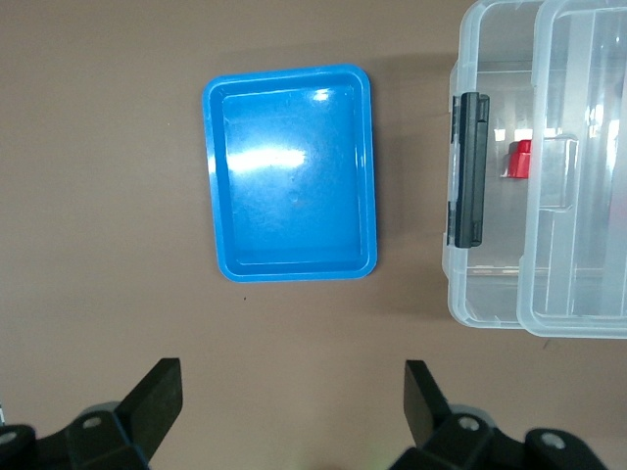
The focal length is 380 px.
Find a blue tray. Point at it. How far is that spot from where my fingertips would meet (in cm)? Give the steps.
Where the fingertips would meet: pixel (292, 382), depth ≈ 16.4 cm
Blue tray: pixel (222, 176), depth ≈ 63.1 cm
Ahead = object depth - fingertip depth = 63.1 - 16.4 = 46.7 cm
Right of the fingertips ≈ -14.5 cm
Down from the fingertips ≈ -16.6 cm
Total distance = sqrt(ahead^2 + right^2 + down^2) = sqrt(46.7^2 + (-14.5)^2 + (-16.6)^2) = 51.6 cm
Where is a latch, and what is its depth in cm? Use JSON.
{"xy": [470, 168], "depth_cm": 43.9}
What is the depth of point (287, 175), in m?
0.633
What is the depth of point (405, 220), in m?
0.628
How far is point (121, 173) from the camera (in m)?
0.658
